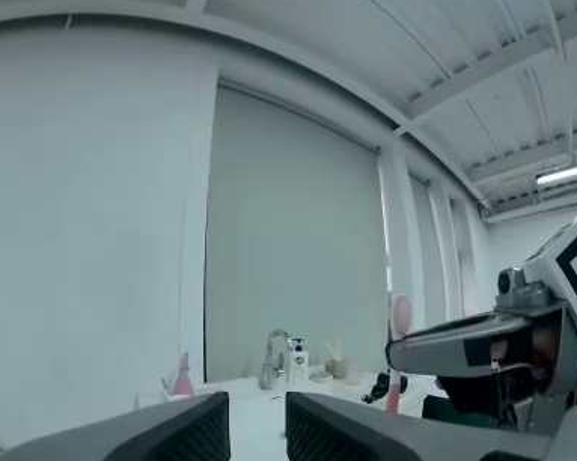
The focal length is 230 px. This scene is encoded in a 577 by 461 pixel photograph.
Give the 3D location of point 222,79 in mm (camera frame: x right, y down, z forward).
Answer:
(-401, -1014, 1390)

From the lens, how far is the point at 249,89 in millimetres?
1484

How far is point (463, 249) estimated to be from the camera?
2667 mm

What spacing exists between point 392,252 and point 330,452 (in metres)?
1.940

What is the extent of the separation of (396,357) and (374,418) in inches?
3.93

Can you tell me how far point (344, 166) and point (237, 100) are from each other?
89.4 cm

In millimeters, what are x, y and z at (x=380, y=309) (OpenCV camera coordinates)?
(707, 569, 1604)

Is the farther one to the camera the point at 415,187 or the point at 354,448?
the point at 415,187

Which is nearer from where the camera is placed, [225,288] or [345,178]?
[225,288]

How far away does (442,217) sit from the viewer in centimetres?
240.3

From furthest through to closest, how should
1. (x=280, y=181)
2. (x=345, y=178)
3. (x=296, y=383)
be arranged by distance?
(x=345, y=178) → (x=280, y=181) → (x=296, y=383)

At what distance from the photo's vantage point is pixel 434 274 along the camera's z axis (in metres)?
2.173

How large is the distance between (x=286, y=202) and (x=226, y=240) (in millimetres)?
451

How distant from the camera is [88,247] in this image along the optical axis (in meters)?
0.647

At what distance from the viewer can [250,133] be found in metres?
1.376

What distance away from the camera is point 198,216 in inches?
35.73

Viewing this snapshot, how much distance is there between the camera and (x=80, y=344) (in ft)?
1.735

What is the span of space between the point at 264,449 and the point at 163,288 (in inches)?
25.41

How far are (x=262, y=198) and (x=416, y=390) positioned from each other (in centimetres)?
117.5

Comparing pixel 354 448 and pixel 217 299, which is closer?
pixel 354 448

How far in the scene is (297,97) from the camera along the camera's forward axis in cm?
161.6

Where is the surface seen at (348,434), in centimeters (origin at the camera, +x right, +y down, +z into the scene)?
(2.2, 6.4, 5.5)

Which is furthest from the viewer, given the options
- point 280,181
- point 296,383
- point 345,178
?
point 345,178
